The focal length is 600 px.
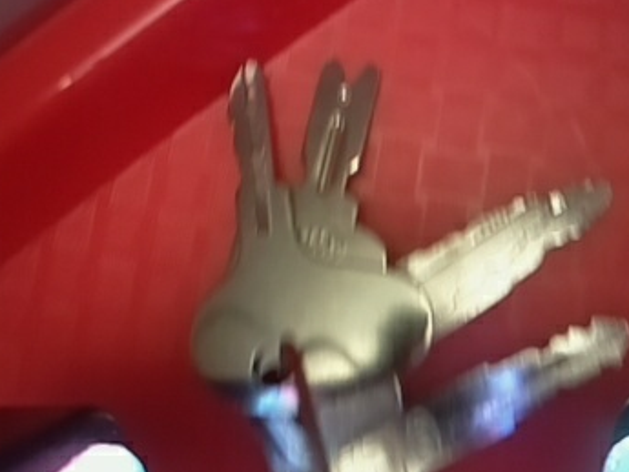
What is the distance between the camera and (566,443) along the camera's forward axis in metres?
0.086

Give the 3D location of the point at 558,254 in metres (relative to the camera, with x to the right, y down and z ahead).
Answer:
(0.036, 0.003, 0.087)

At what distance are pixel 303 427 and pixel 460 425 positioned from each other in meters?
0.023

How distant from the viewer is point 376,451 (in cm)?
8.5

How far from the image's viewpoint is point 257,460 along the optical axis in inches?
3.61

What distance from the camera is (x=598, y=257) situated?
0.086m

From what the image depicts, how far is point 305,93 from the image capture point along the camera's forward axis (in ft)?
0.306

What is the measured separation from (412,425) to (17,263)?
0.220ft

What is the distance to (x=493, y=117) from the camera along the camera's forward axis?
3.52 inches

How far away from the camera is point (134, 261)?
95 millimetres

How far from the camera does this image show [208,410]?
93mm

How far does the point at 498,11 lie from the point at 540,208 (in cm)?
3.1

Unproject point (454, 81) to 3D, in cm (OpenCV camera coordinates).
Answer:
(2.1, -2.4, 9.0)

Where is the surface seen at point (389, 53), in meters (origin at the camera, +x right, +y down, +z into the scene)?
(0.011, -0.028, 0.092)

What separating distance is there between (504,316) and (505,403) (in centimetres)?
1.3

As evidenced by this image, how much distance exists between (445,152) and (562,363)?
0.036 m

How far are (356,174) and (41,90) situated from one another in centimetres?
4.6

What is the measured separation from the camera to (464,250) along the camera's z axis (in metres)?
0.087
